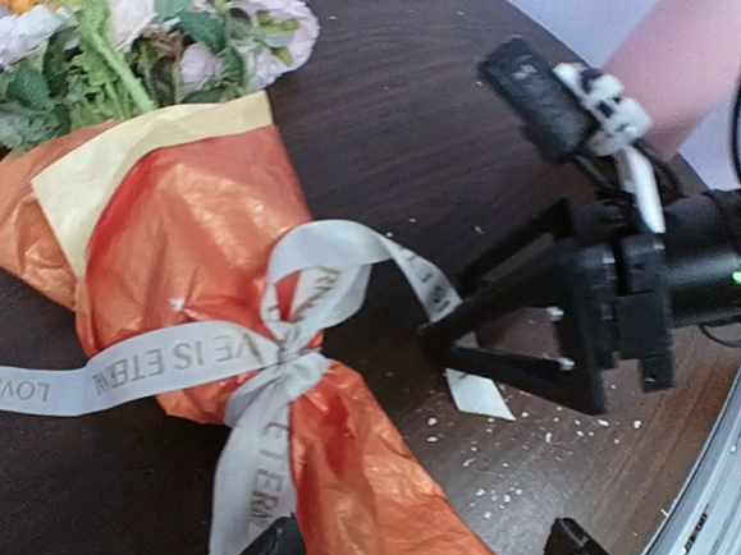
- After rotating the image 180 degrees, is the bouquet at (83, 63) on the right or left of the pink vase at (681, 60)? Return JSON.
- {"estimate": "right"}
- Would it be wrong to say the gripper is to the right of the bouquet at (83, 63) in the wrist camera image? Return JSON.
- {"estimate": "no"}
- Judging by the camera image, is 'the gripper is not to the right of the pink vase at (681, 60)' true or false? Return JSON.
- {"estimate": "true"}
